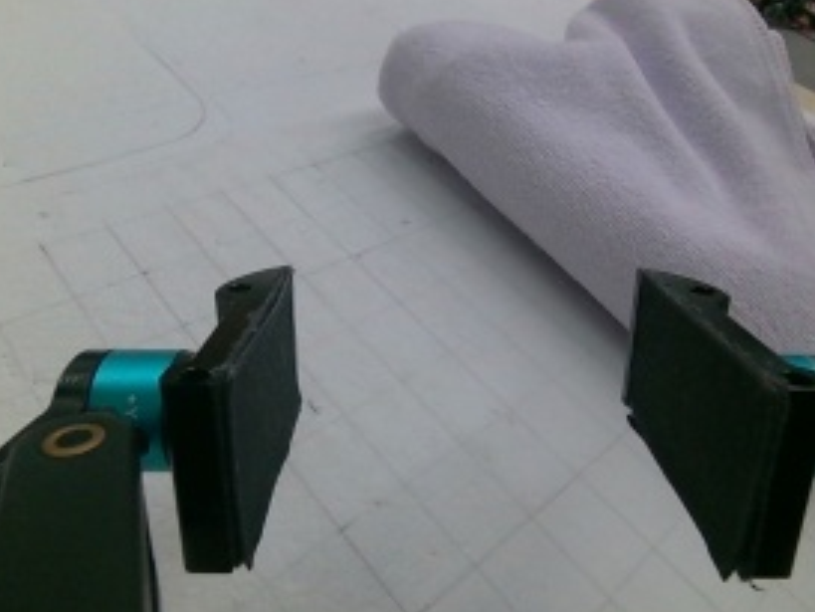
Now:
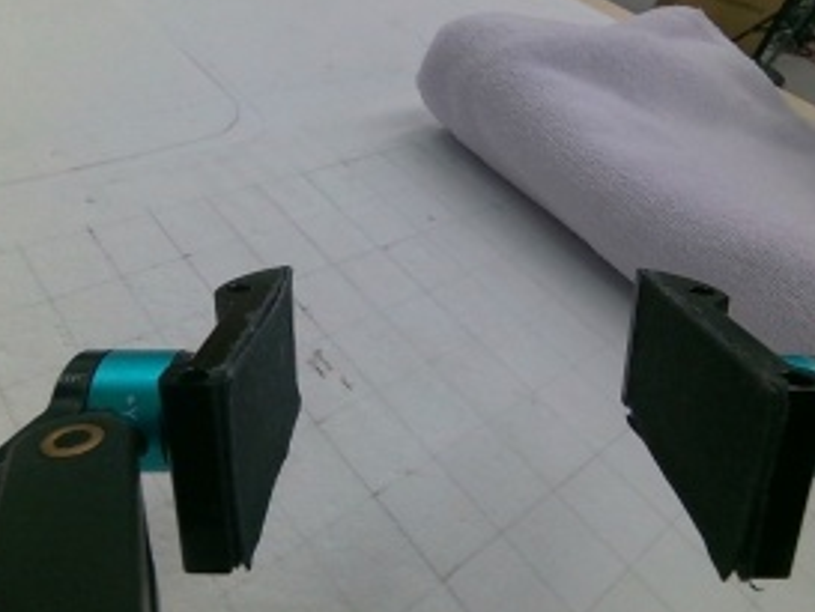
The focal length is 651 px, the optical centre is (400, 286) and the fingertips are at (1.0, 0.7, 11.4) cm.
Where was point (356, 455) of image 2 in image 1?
[322, 486]
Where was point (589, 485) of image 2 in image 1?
[570, 509]
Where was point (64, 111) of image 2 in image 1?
[17, 117]
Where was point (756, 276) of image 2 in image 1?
[742, 282]
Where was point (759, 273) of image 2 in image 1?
[745, 279]
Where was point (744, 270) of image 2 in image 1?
[727, 280]
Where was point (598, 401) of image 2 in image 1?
[579, 417]
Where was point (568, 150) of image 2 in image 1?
[539, 153]
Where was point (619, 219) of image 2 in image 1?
[593, 226]
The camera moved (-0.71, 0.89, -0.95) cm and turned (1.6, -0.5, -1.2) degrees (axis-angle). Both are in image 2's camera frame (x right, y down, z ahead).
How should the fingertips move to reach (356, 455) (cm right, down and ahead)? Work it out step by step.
Same point in image 1: (322, 486)
Lens distortion: small
Without the rotation = (322, 486) rotated by (-1.6, 0.5, 1.2) degrees = (323, 504)
Parallax in y = 504 − 455 = 49 px
Pixels from centre = 504 − 286 = 218 px
Depth = (focal length × move down − pixels from centre × move ahead) ÷ parallax = (651 × 0.89 − 218 × (-0.95)) ÷ 49 = (579.39 − (-207.1)) ÷ 49 = 786.49 ÷ 49 = 16.1 cm
Right of the camera = (x − centre x) × depth ÷ focal length = (356 − 400) × 16.1 ÷ 651 = -1.1 cm
Down from the camera = (y − centre y) × depth ÷ focal length = (455 − 286) × 16.1 ÷ 651 = 4.2 cm
From the fingertips = (right, down, depth) − fingertips = (-1.1, 4.2, 16.1) − (1.0, 0.7, 11.4) = (-2.1, 3.5, 4.7) cm
Would the fingertips close on that exact spot? no
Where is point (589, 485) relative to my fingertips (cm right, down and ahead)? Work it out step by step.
Same point in image 1: (570, 509)
Lens distortion: small
Without the rotation = (570, 509) rotated by (-1.6, 0.5, 1.2) degrees = (573, 534)
Parallax in y = 534 − 485 = 49 px
Pixels from centre = 534 − 286 = 248 px
Depth = (focal length × move down − pixels from centre × move ahead) ÷ parallax = (651 × 0.89 − 248 × (-0.95)) ÷ 49 = (579.39 − (-235.6)) ÷ 49 = 814.99 ÷ 49 = 16.6 cm
Right of the camera = (x − centre x) × depth ÷ focal length = (589 − 400) × 16.6 ÷ 651 = 4.8 cm
Down from the camera = (y − centre y) × depth ÷ focal length = (485 − 286) × 16.6 ÷ 651 = 5.1 cm
From the fingertips = (right, down, depth) − fingertips = (4.8, 5.1, 16.6) − (1.0, 0.7, 11.4) = (3.8, 4.4, 5.2) cm
Would the fingertips close on that exact spot? no
